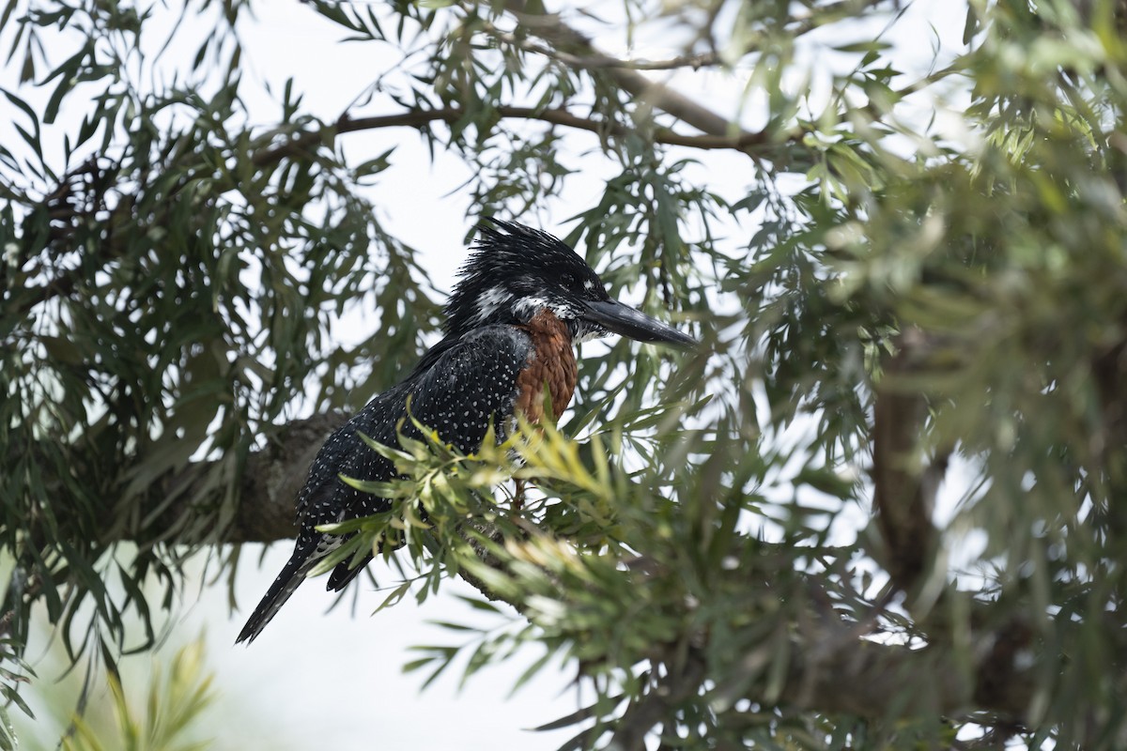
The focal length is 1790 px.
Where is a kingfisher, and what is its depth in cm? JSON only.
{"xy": [466, 382], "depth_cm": 122.4}
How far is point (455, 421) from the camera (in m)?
1.222
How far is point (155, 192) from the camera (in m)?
1.283
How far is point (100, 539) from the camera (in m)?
1.313
